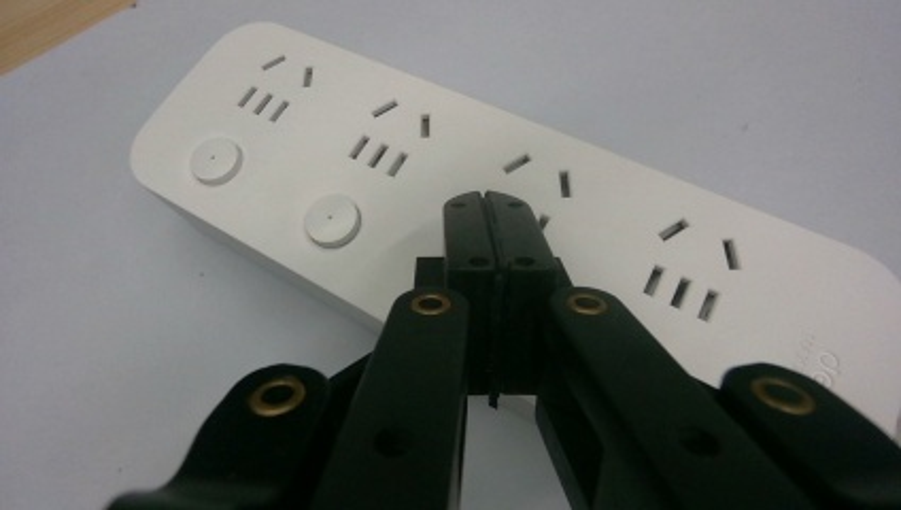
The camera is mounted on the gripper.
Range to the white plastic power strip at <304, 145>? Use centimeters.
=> 13.1
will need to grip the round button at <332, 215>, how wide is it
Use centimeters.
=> 1.5
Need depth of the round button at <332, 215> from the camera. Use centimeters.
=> 12.0
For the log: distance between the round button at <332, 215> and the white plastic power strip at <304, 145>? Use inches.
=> 1.0
